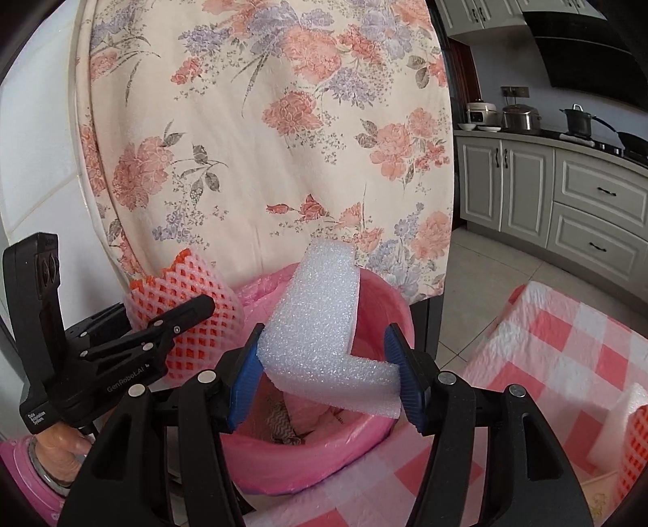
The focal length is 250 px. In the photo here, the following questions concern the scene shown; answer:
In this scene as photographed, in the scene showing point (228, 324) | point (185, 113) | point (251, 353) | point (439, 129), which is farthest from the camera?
point (439, 129)

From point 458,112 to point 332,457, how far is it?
2341 millimetres

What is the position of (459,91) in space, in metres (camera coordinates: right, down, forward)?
(1.142, -1.502, 1.508)

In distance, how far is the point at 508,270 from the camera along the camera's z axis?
1.244 metres

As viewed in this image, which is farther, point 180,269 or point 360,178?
point 360,178

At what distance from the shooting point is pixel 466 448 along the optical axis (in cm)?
4.2

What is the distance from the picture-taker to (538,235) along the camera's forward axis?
3.780ft

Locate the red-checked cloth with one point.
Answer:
(559, 345)

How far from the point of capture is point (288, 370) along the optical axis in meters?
0.096

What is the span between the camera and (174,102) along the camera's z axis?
241 millimetres

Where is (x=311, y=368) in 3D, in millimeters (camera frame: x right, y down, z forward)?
(-6, 40, 94)

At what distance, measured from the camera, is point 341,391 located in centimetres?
9.6

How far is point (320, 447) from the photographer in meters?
0.121

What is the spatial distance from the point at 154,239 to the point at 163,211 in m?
0.039

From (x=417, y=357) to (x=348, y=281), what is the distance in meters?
0.054

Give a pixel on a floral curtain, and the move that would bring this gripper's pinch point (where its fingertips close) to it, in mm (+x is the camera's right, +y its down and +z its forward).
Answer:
(263, 122), offset (-91, -250, 185)

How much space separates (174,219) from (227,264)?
11.1 centimetres

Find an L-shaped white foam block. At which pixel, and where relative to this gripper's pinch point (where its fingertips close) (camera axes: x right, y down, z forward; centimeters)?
(324, 320), offset (-0.2, -1.3, -2.0)

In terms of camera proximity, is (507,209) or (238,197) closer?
(238,197)

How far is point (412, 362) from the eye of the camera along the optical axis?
3.31 inches
